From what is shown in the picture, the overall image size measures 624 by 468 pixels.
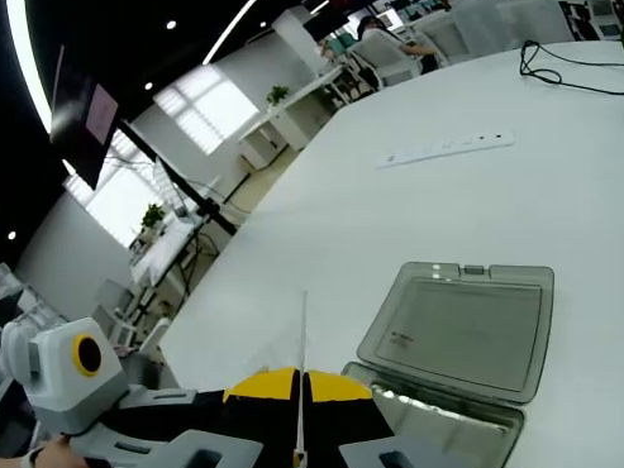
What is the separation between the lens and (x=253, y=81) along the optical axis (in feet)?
16.284

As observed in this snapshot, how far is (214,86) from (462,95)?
537.7 cm

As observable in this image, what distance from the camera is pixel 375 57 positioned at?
5.662 ft

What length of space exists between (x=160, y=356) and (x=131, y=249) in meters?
3.198

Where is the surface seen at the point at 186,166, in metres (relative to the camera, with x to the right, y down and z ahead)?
(-2.258, -1.261, 4.391)

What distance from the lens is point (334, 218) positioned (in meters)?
0.501

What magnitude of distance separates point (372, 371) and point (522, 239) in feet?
0.684

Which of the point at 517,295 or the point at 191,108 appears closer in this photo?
the point at 517,295

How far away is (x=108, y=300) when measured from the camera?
3.271 meters

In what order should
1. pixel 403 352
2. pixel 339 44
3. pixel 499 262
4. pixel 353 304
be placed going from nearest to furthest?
pixel 403 352 → pixel 499 262 → pixel 353 304 → pixel 339 44

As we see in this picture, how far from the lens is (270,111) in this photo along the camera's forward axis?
3907mm

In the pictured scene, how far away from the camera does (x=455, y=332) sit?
0.193 meters

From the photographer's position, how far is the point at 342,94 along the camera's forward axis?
346.8 centimetres

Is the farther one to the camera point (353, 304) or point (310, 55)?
point (310, 55)

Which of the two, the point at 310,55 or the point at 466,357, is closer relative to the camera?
the point at 466,357

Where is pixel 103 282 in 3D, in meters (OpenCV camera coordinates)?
(-3.486, 0.763, 3.430)

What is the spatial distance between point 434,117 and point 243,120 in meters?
5.127

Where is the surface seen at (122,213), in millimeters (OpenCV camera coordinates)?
(-3238, -410, 3752)

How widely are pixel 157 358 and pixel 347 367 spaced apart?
1.472 metres

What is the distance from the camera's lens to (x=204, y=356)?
1.463 ft

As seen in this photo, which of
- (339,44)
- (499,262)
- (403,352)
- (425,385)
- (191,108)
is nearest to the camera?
(425,385)

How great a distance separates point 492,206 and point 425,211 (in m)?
0.100

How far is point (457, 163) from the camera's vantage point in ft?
1.238
